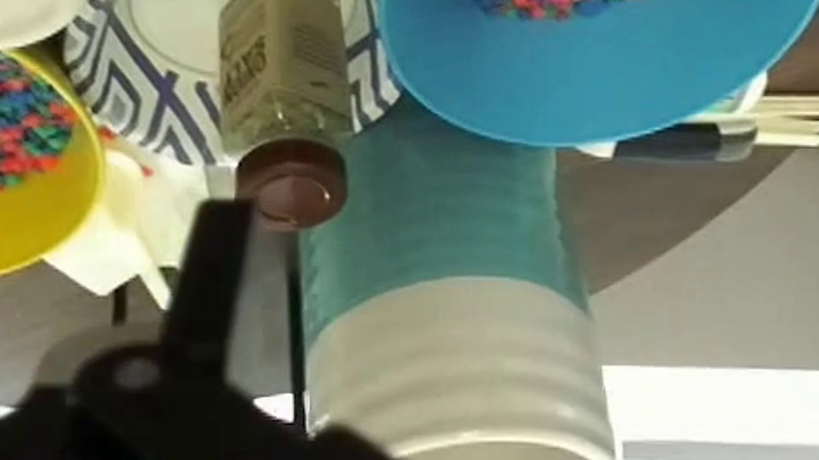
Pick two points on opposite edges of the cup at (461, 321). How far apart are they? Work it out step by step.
True span ≈ 11.7 cm
Edges: (307, 348), (585, 300)
Span in the image = √((585 - 307)² + (348 - 300)²) = 282 px
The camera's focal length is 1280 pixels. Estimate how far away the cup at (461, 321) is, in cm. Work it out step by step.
Distance = focal length × true span / span in the image = 1280 × 11.7 / 282 = 53.1 cm
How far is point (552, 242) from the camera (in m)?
0.55
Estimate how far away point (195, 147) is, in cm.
57.7
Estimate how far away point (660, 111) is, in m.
0.55
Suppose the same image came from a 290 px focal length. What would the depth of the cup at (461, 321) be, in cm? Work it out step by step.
Distance = focal length × true span / span in the image = 290 × 11.7 / 282 = 12.0 cm
